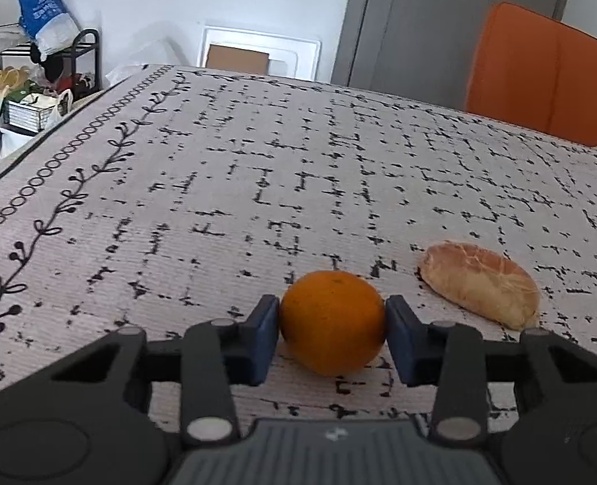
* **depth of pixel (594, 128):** 68 cm
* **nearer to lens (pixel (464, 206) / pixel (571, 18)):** Pixel (464, 206)
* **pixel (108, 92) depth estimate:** 35 cm
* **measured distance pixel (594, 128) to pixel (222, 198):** 80 cm
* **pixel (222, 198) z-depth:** 24 cm
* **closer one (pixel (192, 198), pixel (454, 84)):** Pixel (192, 198)
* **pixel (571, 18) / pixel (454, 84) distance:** 59 cm
